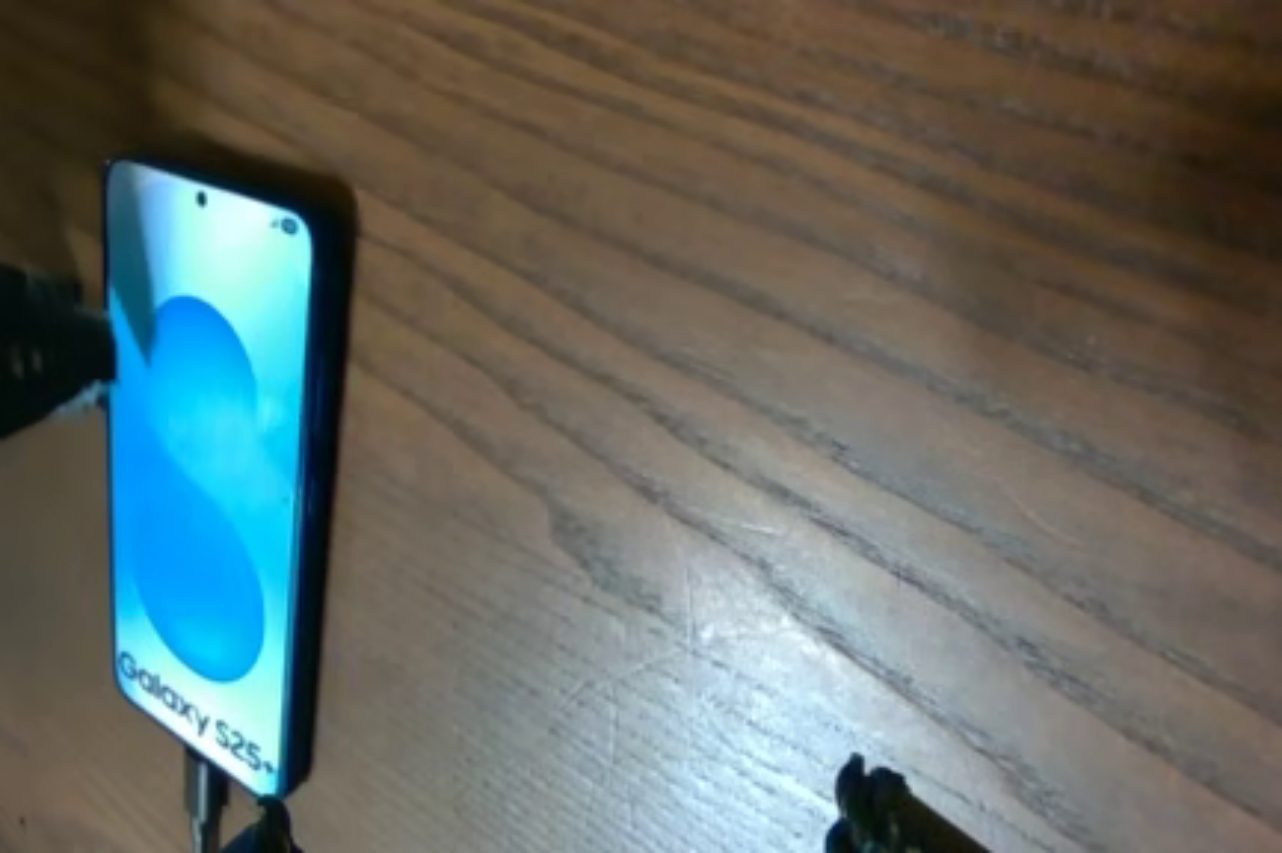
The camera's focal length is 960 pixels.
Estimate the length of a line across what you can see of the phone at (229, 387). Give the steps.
Real span: about 16.0 cm
Opposite edges: (229, 158), (229, 774)
Apparent span = 774 - 158 = 616 px
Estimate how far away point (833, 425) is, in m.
0.15
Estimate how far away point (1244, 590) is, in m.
0.13
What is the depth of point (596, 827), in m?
0.21
